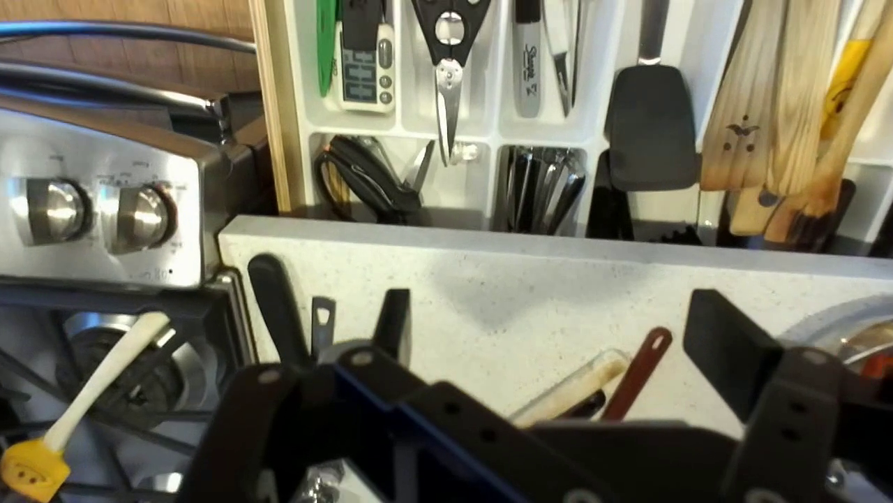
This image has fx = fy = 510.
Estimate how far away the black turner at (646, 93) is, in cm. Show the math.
True span ≈ 15.4 cm
Opposite edges: (641, 32), (656, 190)
Span in pixels = sqrt((656 - 641)^2 + (190 - 32)^2) = 159 px
Distance from the camera = focal length * true span / span in pixels = 510 * 15.4 / 159 = 49.4 cm
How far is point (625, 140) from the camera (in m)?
0.515
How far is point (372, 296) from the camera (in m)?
0.447
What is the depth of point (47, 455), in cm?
55.0
